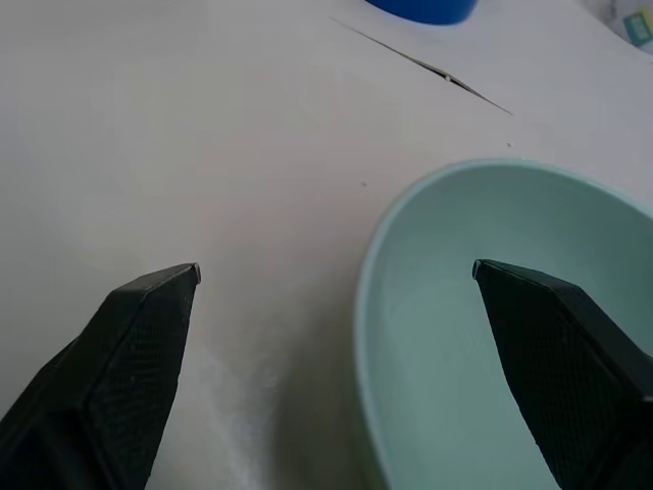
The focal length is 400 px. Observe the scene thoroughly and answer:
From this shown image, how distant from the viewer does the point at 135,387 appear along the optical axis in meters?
0.066

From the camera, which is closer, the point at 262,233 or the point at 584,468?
the point at 584,468

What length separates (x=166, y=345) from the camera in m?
0.080

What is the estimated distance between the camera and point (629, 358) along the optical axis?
2.35 inches

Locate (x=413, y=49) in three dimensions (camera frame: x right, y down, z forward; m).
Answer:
(0.067, -0.141, 0.289)

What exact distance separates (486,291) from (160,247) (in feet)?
0.379

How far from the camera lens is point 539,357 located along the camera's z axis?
0.247ft

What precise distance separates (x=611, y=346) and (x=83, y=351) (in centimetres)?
8.1

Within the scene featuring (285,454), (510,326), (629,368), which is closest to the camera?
(629,368)

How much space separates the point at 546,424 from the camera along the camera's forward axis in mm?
72

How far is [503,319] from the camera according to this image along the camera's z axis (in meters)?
0.090

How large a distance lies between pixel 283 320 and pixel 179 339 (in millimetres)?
64

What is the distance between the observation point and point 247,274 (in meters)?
0.155

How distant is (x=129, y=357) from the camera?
0.211 ft

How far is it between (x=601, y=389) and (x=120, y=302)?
0.260ft

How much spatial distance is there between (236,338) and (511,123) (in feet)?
0.754

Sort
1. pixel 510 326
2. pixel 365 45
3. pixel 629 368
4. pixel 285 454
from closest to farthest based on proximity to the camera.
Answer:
pixel 629 368 < pixel 510 326 < pixel 285 454 < pixel 365 45

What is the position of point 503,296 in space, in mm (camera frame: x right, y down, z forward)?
(41, 12, 90)

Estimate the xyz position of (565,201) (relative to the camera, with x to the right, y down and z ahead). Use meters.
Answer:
(0.095, -0.017, 0.156)

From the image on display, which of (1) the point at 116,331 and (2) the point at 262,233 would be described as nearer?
(1) the point at 116,331

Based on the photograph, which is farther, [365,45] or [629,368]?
[365,45]

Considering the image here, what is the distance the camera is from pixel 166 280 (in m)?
0.082
